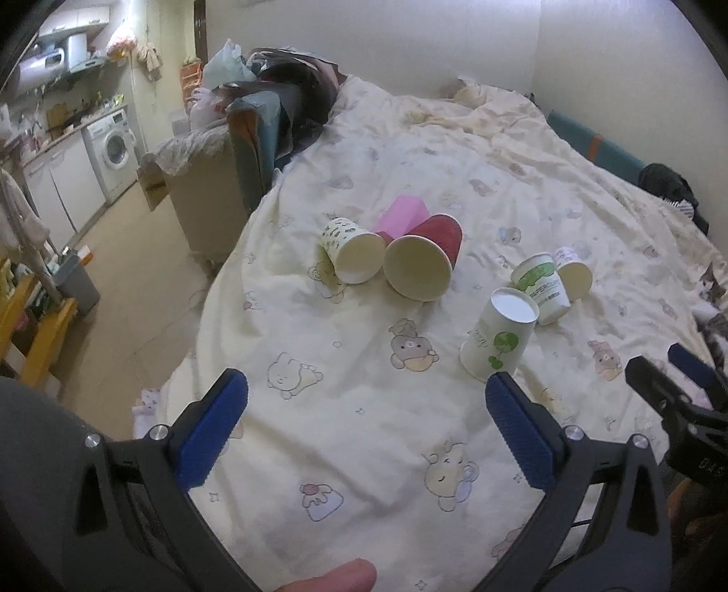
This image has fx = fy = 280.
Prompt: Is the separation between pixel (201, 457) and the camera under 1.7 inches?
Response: Nope

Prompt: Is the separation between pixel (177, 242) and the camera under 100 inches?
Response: Yep

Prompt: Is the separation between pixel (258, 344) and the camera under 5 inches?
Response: Nope

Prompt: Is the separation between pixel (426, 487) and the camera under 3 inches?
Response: Nope

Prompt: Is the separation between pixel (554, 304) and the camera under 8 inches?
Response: Nope

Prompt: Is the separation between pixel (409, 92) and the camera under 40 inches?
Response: Nope

